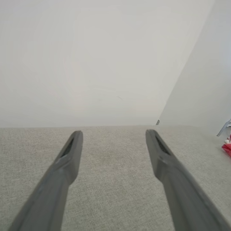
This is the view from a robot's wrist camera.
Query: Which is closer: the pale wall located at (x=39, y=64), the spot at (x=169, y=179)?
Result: the spot at (x=169, y=179)
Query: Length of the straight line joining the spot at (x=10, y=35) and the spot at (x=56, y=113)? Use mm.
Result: 212 millimeters
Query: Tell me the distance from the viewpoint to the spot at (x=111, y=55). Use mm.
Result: 434 millimeters
